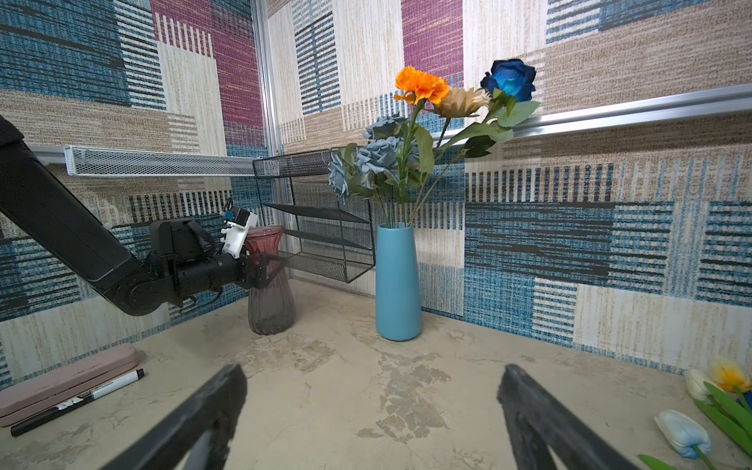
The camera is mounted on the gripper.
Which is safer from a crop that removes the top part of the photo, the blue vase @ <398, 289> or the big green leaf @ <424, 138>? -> the blue vase
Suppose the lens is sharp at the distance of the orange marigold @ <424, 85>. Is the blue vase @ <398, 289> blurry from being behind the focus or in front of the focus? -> behind the focus
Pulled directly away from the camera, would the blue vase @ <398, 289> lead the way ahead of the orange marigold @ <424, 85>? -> yes
